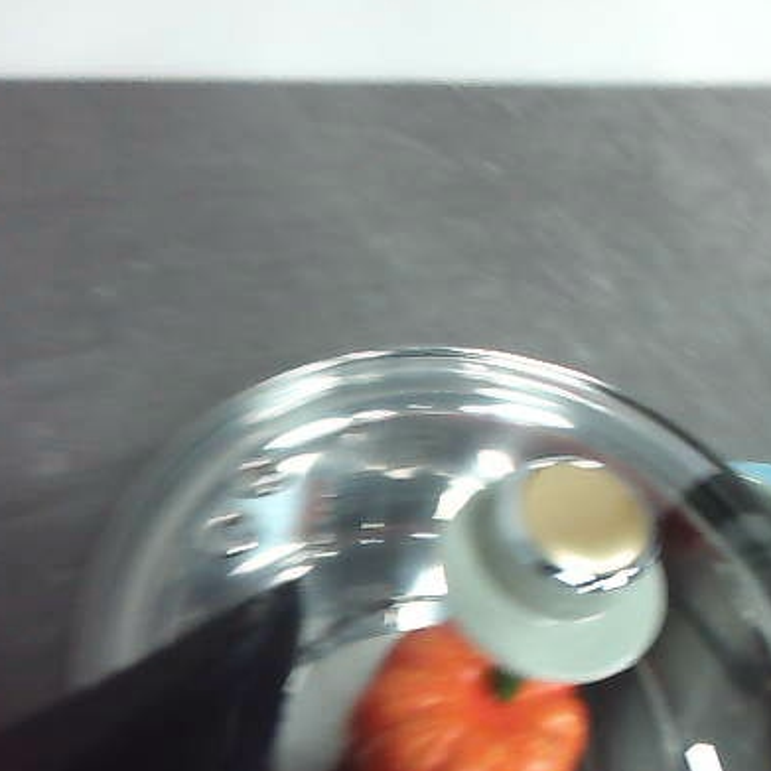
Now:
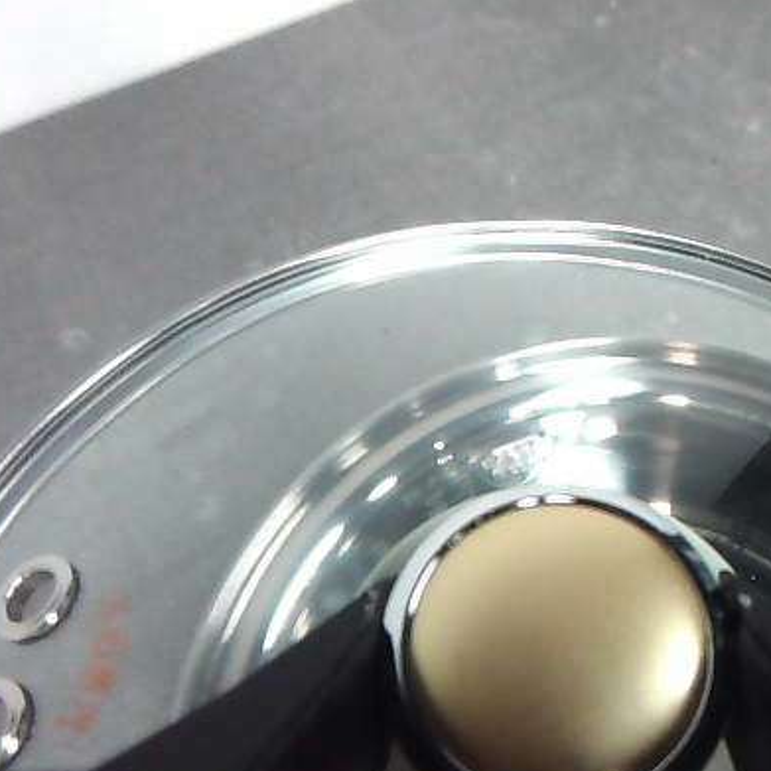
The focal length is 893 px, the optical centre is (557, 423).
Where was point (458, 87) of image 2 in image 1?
[363, 179]
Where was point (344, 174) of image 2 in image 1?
[246, 215]
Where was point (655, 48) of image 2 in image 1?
[533, 201]
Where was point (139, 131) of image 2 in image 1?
[49, 122]
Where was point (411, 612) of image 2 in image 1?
moved
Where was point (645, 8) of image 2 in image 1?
[529, 170]
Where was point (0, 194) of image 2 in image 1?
out of view
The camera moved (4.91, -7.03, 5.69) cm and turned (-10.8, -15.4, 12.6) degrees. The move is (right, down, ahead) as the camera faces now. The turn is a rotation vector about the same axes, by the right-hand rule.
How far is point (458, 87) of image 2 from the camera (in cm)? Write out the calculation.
Match in image 1: (363, 179)
Lens distortion: small
Corrected for the turn = (363, 179) rotated by (10.8, 15.4, -12.6) degrees = (531, 22)
Parallax in x = 531 - 458 = 73 px
Pixels from centre = 531 - 557 = -26 px
Depth = (focal length * move right - pixels from centre * move ahead) / parallax = (893 * 4.91 - (-26) * 5.69) / 73 = (4384.63 - (-147.94)) / 73 = 4532.57 / 73 = 62.1 cm
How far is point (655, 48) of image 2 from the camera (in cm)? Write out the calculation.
Match in image 1: (533, 201)
Lens distortion: small
Corrected for the turn = (533, 201) rotated by (10.8, 15.4, -12.6) degrees = (710, -12)
Parallax in y = -12 - 48 = -60 px
Pixels from centre = -12 - 423 = -435 px
Depth = (focal length * move down - pixels from centre * move ahead) / parallax = (893 * (-7.03) - (-435) * 5.69) / (-60) = (-6277.79 - (-2475.15)) / (-60) = -3802.64 / (-60) = 63.4 cm
